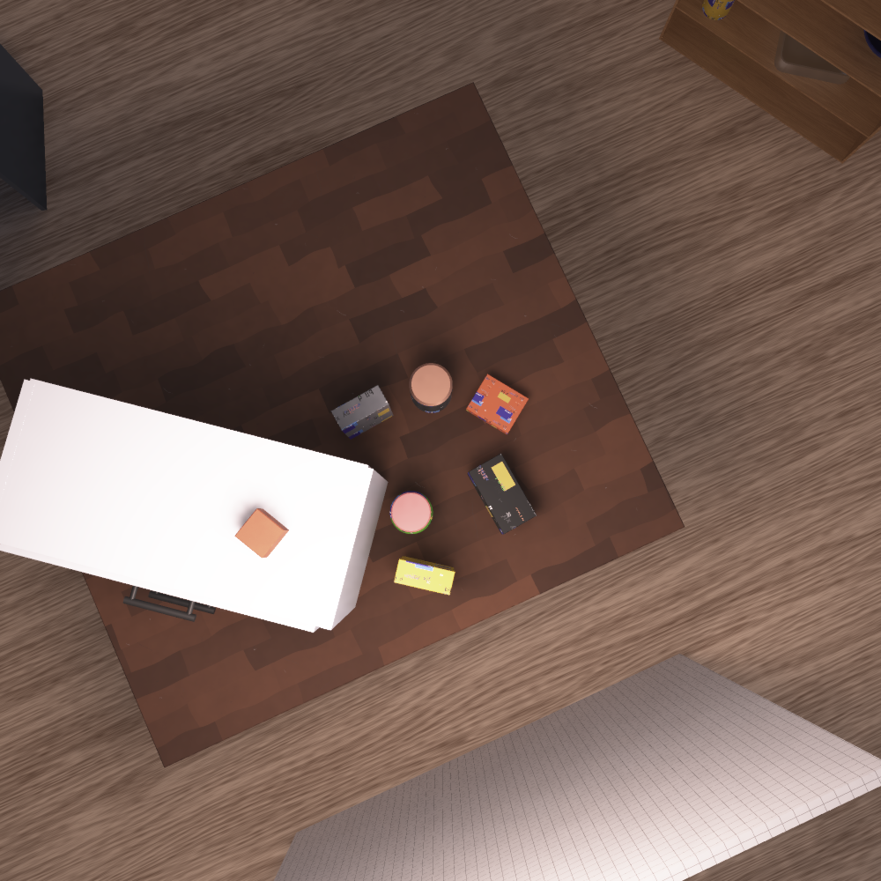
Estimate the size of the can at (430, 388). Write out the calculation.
Actual size ≈ 8.5 cm
Opposite edges: (430, 363), (430, 412)
Apparent size = 412 − 363 = 49 px
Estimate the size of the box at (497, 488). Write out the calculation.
Actual size ≈ 12.4 cm
Opposite edges: (483, 462), (519, 525)
Apparent size = √((519 − 483)² + (525 − 462)²) = 73 px
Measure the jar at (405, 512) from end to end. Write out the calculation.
Actual size ≈ 7.1 cm
Opposite edges: (390, 512), (433, 512)
Apparent size = 433 − 390 = 43 px
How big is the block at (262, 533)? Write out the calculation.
Actual size ≈ 5.2 cm
Opposite edges: (246, 520), (276, 545)
Apparent size = √((276 − 246)² + (545 − 520)²) = 39 px
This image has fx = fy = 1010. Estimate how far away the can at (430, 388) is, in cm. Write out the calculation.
Distance = focal length × actual size / apparent size = 1010 × 8.5 / 49 = 175.2 cm
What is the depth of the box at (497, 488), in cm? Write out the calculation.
Distance = focal length × actual size / apparent size = 1010 × 12.4 / 73 = 171.6 cm
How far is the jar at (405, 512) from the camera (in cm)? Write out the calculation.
Distance = focal length × actual size / apparent size = 1010 × 7.1 / 43 = 166.8 cm
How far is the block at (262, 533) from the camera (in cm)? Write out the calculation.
Distance = focal length × actual size / apparent size = 1010 × 5.2 / 39 = 134.7 cm
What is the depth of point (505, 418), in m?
1.783
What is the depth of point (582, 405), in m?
1.812
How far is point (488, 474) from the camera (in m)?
1.728
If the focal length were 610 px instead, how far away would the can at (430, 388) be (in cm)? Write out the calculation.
Distance = focal length × actual size / apparent size = 610 × 8.5 / 49 = 105.8 cm
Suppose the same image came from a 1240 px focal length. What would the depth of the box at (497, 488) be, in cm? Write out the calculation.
Distance = focal length × actual size / apparent size = 1240 × 12.4 / 73 = 210.6 cm
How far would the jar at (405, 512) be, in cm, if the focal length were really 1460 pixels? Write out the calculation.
Distance = focal length × actual size / apparent size = 1460 × 7.1 / 43 = 241.1 cm
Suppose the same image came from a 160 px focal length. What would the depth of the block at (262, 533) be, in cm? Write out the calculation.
Distance = focal length × actual size / apparent size = 160 × 5.2 / 39 = 21.3 cm
